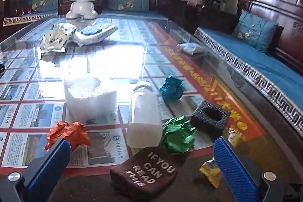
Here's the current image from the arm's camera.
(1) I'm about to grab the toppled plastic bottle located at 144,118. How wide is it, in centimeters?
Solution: 4.6 centimeters
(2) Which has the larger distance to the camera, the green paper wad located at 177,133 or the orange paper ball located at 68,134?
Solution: The green paper wad
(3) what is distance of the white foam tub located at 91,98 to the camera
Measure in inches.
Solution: 11.1 inches
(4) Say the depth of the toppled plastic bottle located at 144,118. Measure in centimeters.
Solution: 24.8 centimeters
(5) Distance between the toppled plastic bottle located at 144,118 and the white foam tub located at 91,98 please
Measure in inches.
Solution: 3.8 inches
